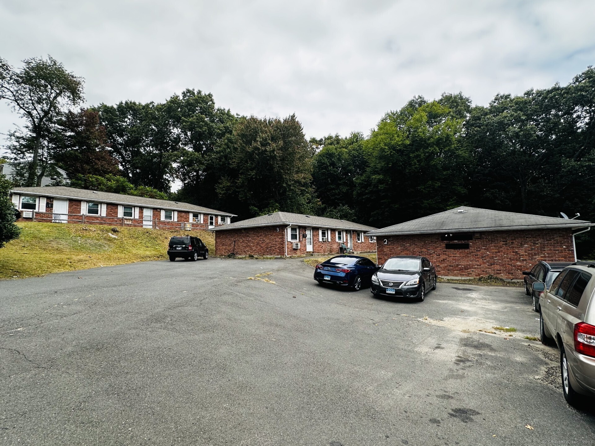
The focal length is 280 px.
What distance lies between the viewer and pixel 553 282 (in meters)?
5.12

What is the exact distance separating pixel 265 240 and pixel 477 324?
18682mm

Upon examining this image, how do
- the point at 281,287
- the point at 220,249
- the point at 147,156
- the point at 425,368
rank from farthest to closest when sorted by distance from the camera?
the point at 147,156, the point at 220,249, the point at 281,287, the point at 425,368

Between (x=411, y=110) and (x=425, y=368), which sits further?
(x=411, y=110)

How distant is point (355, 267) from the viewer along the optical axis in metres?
11.5

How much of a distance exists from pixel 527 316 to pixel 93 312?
10.8 meters

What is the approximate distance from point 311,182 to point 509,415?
44.4 m

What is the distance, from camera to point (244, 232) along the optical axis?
25.8m

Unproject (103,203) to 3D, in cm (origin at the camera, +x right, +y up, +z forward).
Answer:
(-1924, 199, 2783)

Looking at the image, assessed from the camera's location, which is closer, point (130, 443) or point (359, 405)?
point (130, 443)

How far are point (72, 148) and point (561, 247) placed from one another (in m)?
52.2

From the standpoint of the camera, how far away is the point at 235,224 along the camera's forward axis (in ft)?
87.7

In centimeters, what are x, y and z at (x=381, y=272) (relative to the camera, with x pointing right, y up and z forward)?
(317, -187, 1052)

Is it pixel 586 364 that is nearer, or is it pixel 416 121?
pixel 586 364

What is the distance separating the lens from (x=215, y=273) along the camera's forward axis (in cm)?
1289

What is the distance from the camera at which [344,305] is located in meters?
8.53

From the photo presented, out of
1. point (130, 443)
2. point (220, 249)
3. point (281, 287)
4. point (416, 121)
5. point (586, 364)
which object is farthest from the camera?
point (416, 121)

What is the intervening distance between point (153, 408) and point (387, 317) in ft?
19.6

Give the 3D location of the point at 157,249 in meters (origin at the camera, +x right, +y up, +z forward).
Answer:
(-12.17, -2.30, 24.30)

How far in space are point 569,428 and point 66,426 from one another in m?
4.97

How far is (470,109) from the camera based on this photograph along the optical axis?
4006 cm

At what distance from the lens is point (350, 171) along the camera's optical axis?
1804 inches

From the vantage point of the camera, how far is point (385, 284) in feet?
32.0
